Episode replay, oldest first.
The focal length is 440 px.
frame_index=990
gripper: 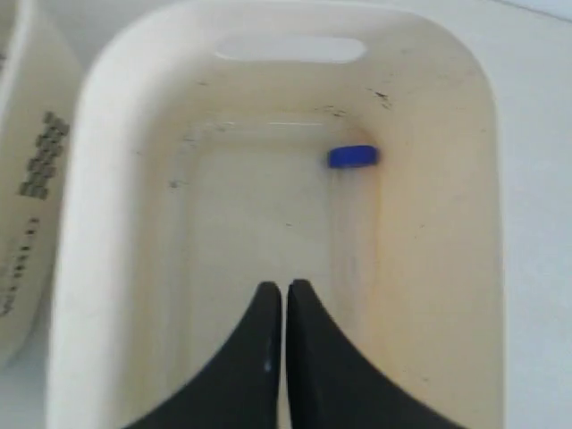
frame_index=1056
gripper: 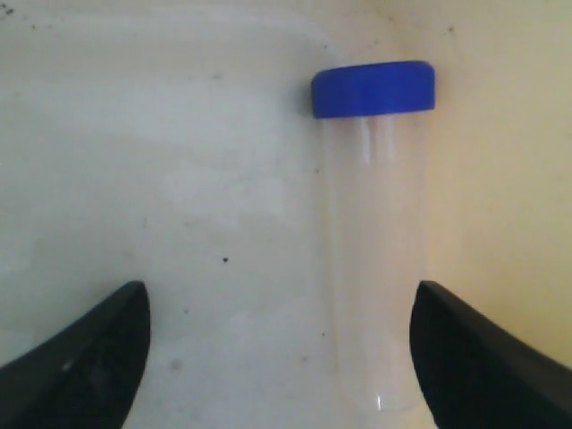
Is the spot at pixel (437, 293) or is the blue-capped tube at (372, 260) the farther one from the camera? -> The blue-capped tube at (372, 260).
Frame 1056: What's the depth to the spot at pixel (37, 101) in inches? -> 4.5 in.
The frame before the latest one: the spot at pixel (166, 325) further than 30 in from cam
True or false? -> False.
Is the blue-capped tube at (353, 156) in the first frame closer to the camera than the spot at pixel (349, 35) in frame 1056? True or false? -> False.
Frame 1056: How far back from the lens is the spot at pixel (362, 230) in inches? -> 5.7 in.
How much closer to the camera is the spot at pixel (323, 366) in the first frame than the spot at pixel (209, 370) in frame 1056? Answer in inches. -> 2.4 in.
